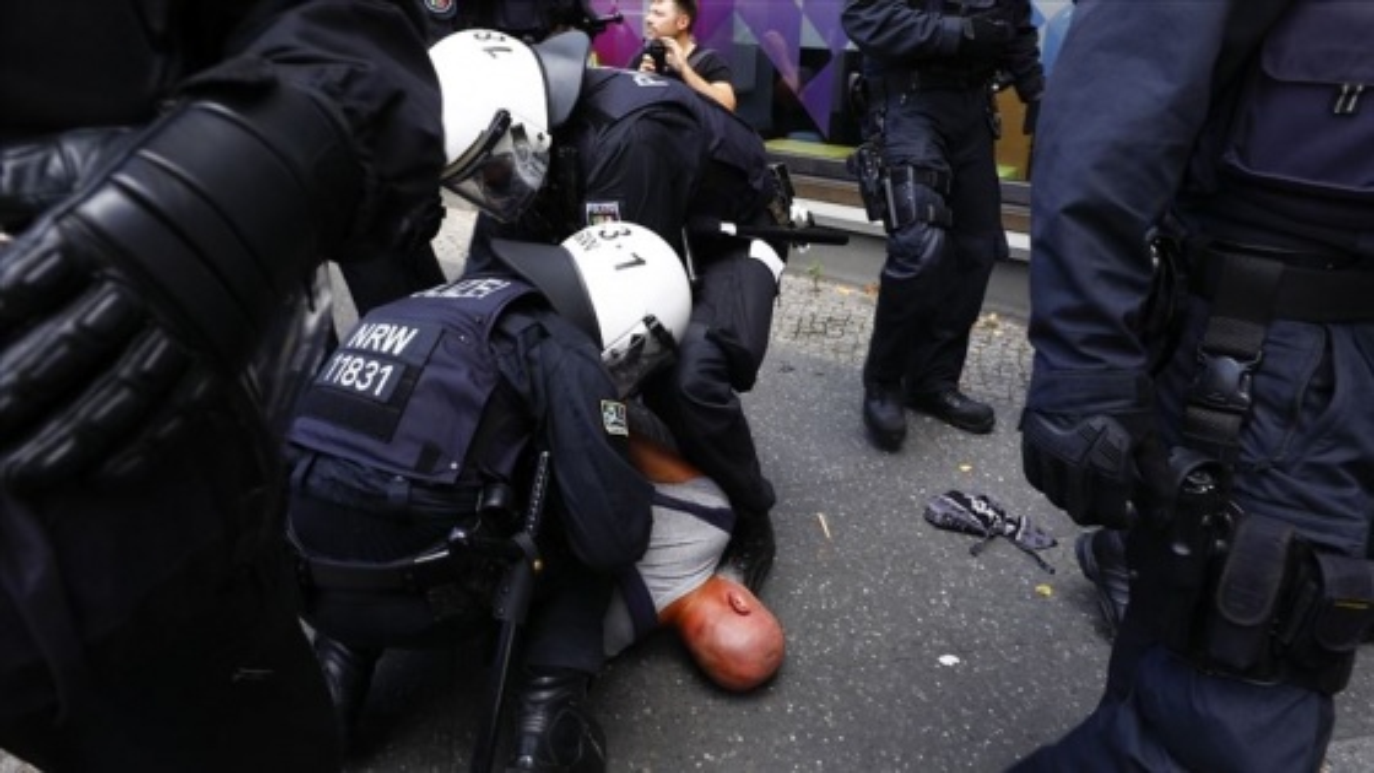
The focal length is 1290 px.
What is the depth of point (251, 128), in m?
1.059
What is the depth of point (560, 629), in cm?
197.1
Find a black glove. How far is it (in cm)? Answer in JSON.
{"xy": [1097, 465], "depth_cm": 148.3}
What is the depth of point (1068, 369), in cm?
153.5
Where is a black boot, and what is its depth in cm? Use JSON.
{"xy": [347, 680], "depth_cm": 198.1}
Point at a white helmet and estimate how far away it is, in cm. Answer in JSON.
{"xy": [614, 293], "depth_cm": 211.1}
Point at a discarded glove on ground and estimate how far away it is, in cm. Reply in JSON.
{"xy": [987, 523], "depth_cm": 259.2}
